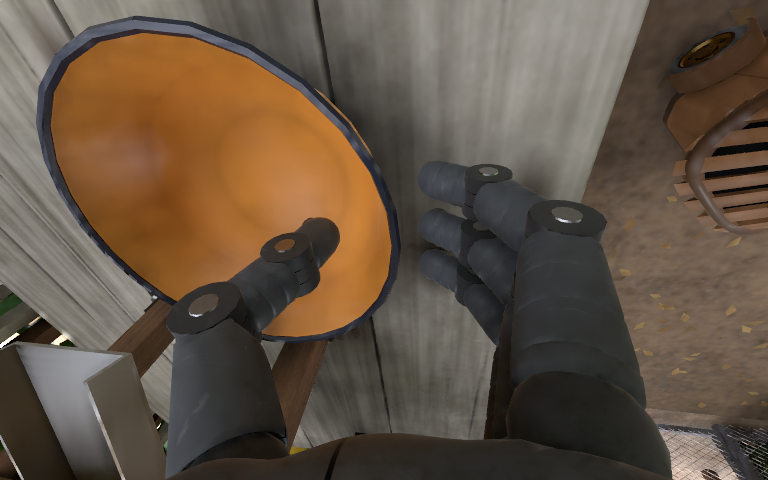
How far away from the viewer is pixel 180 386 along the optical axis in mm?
67

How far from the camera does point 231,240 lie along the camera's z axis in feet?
0.686

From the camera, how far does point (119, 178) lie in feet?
0.519

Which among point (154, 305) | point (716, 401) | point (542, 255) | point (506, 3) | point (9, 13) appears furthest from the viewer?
point (716, 401)

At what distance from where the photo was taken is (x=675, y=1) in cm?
67.3

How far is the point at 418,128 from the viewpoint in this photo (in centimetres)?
16.1

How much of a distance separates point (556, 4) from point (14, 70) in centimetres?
30.7

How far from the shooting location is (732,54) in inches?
23.93

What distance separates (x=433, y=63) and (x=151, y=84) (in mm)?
134

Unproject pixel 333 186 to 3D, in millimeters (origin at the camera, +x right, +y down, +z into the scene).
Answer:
(-33, -35, 186)

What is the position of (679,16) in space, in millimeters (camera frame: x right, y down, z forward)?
(708, -536, 687)

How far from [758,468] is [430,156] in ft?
8.353

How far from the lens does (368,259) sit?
0.585 feet

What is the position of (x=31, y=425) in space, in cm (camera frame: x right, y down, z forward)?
(-18.4, 9.7, 14.9)

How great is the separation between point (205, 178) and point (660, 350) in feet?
6.266

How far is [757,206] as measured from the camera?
626 mm

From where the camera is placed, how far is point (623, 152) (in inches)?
34.54

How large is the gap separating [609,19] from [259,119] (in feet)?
0.581

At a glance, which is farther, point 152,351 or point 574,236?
point 152,351

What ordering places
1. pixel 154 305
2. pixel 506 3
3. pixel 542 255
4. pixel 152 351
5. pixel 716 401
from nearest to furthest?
pixel 542 255 < pixel 506 3 < pixel 152 351 < pixel 154 305 < pixel 716 401

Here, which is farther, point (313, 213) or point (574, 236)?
point (313, 213)

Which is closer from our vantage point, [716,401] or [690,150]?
[690,150]

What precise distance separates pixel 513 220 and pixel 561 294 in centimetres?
3.3
